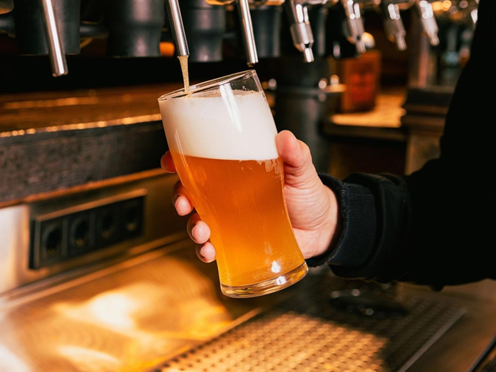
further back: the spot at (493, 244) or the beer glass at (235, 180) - the spot at (493, 244)
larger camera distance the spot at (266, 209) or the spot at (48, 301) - the spot at (48, 301)
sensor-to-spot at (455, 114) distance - 115 centimetres
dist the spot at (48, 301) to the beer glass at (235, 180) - 42 centimetres
